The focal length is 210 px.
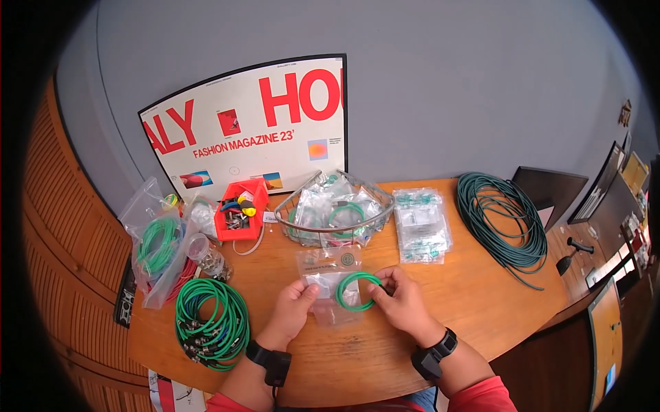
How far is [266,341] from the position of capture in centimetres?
28.8

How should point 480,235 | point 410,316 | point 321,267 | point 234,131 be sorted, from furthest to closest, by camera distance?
point 480,235 → point 234,131 → point 321,267 → point 410,316

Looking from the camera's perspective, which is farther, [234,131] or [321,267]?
[234,131]

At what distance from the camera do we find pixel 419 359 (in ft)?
0.823

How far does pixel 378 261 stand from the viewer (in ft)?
1.615

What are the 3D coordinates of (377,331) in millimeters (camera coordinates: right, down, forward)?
(69, 259, 382)

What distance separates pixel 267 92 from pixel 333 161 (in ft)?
0.877

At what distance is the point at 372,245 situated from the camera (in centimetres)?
52.6

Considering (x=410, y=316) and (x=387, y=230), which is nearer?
(x=410, y=316)

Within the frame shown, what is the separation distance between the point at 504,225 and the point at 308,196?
0.628 metres

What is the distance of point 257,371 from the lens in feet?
0.840

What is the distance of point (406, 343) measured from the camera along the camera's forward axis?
1.194 ft

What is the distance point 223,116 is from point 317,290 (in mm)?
462

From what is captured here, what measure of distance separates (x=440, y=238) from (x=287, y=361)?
17.47 inches

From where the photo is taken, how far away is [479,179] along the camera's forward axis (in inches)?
27.00

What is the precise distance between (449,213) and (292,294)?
1.653 feet

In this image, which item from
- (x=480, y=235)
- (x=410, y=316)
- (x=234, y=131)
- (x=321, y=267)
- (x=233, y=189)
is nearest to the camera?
(x=410, y=316)

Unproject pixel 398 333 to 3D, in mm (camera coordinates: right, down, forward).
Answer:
(114, 269, 382)

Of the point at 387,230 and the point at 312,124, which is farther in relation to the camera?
the point at 387,230

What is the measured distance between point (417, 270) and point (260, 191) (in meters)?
0.461

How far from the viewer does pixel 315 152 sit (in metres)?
0.557

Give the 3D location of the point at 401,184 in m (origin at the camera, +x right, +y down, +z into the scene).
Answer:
(0.191, -0.075, 0.693)

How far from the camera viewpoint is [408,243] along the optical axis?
1.646 ft
